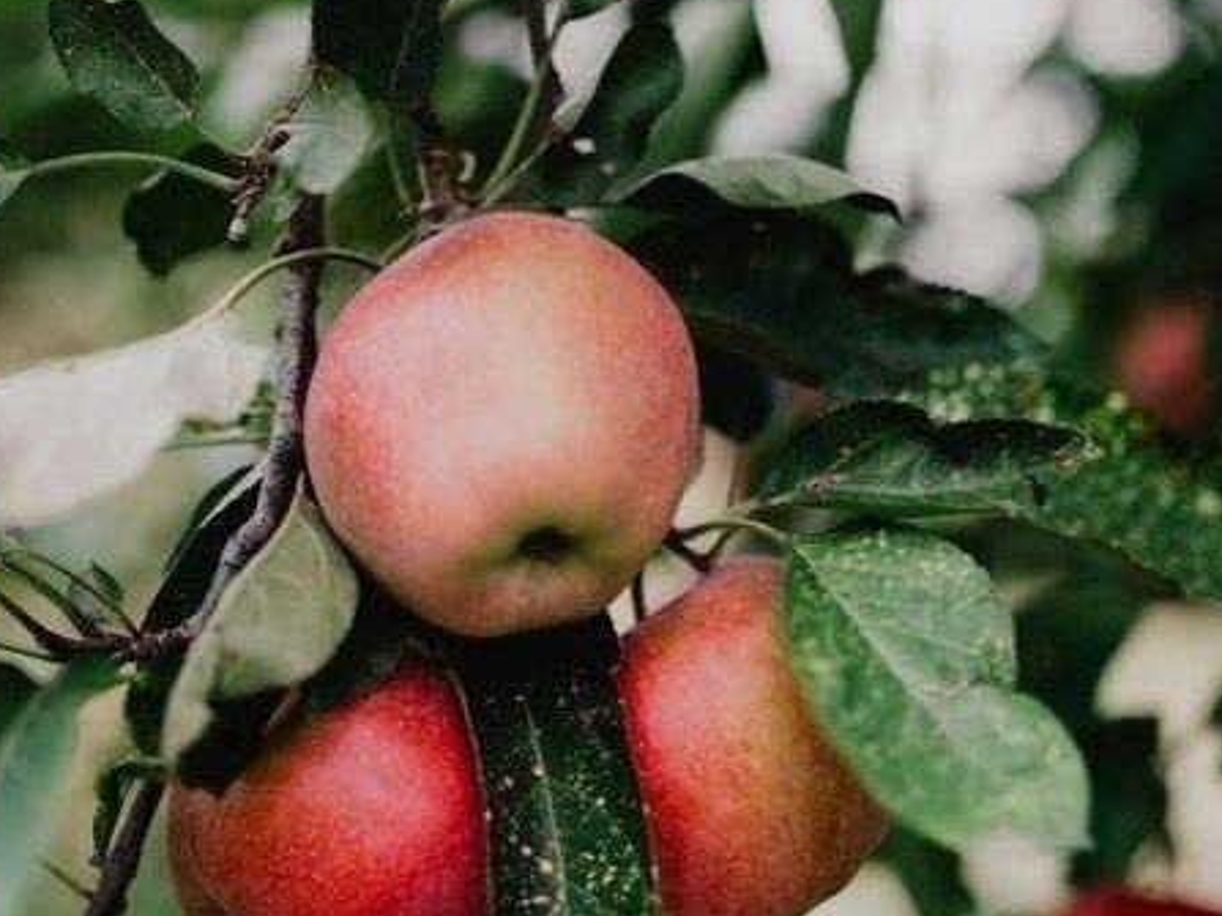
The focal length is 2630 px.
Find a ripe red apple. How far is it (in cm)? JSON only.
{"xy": [504, 422], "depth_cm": 44.4}
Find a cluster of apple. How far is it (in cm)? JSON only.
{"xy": [512, 534], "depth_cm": 44.4}
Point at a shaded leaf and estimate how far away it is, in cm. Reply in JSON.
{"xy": [569, 870], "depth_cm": 46.2}
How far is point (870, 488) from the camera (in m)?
0.480
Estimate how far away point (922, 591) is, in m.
0.458
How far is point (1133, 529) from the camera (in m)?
0.526
